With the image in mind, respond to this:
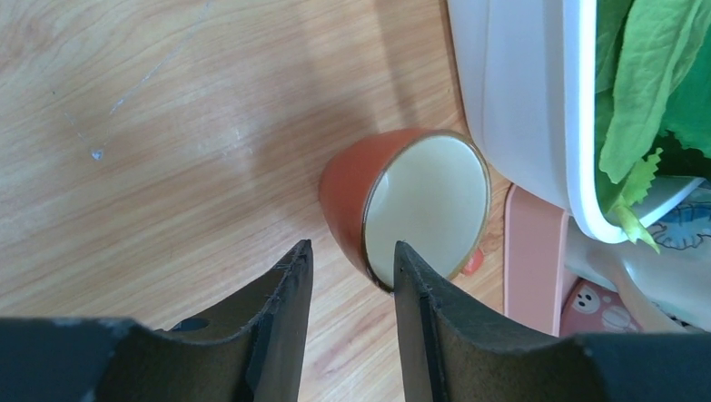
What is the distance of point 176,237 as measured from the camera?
149 millimetres

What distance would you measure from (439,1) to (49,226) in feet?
0.620

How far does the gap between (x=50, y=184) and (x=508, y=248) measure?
25.6 cm

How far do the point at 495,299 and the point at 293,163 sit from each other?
0.194 m

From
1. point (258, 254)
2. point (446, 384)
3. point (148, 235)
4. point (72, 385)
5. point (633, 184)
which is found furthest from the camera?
point (633, 184)

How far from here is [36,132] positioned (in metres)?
0.118

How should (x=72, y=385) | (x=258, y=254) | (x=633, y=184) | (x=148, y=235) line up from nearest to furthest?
(x=72, y=385)
(x=148, y=235)
(x=258, y=254)
(x=633, y=184)

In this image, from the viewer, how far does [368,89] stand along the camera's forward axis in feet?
0.596

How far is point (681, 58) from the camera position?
0.579ft

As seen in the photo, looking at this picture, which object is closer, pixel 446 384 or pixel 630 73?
pixel 446 384

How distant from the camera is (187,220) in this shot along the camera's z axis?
150mm

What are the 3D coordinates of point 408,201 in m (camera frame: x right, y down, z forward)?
(0.021, 0.000, 0.158)

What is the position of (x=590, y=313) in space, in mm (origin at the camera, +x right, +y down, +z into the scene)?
(176, 84, 291)

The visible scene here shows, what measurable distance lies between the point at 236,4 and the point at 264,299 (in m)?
0.110

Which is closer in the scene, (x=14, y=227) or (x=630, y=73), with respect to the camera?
(x=14, y=227)

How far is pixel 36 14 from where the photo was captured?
112 millimetres

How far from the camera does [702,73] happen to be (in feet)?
0.603

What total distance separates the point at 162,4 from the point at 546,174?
0.163 m

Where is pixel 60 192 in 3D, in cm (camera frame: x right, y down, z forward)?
(-9.5, -0.3, 12.5)

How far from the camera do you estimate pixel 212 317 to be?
7.7 centimetres

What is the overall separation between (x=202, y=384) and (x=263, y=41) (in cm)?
13.3

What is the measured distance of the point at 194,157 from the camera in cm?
14.6

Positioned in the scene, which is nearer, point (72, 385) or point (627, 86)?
point (72, 385)
